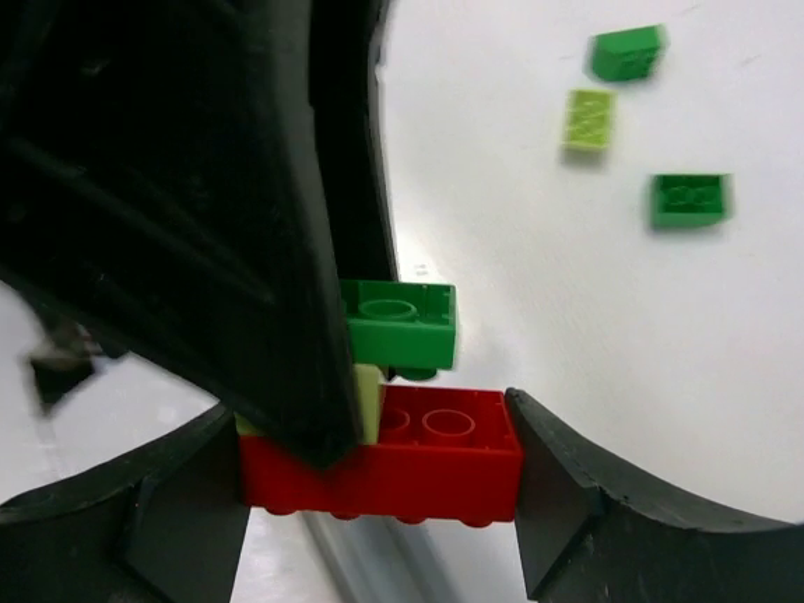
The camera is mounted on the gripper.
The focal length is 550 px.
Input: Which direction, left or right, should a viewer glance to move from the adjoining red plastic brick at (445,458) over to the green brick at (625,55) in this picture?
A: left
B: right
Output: B
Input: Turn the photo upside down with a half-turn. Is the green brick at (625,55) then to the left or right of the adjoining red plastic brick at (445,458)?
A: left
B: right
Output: A
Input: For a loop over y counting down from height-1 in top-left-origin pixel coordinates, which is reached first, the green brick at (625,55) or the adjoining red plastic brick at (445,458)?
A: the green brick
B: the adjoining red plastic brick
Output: B
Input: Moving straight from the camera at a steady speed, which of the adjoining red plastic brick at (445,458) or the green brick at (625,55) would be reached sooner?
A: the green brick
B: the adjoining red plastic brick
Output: B
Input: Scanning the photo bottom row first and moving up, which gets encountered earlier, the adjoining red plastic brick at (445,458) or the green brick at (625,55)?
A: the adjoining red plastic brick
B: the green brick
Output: A
